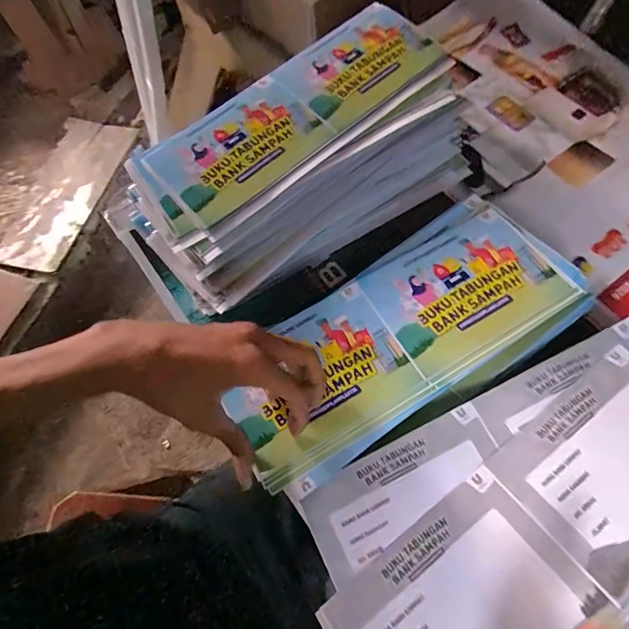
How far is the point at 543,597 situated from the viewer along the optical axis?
0.261 meters

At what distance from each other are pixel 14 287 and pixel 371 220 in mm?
1175

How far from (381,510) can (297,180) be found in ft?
0.933

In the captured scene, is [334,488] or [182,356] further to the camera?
[334,488]

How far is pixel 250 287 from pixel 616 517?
0.320m

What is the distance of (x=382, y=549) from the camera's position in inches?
11.51

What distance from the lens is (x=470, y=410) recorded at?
326mm

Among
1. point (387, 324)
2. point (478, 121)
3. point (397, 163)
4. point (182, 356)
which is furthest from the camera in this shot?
point (478, 121)

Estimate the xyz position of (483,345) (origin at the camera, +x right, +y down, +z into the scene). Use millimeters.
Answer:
(141, 26, 341)

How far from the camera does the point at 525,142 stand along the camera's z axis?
0.475 metres

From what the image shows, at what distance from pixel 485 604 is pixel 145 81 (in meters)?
1.277

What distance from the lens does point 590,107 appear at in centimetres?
48.8

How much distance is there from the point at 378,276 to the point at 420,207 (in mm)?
125

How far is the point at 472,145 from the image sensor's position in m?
0.471

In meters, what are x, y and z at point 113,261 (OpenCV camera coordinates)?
(-0.628, -0.165, 1.278)

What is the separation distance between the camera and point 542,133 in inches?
18.85

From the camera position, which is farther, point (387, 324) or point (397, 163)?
point (397, 163)

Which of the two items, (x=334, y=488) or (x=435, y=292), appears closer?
(x=334, y=488)

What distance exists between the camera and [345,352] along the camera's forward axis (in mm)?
351

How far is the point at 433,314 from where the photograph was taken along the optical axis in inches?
14.04

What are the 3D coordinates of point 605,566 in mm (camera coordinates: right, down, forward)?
(187, 162, 264)

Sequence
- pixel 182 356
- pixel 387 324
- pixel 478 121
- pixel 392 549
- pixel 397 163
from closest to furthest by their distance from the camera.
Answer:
pixel 182 356 < pixel 392 549 < pixel 387 324 < pixel 397 163 < pixel 478 121

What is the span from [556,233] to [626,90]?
0.226 metres
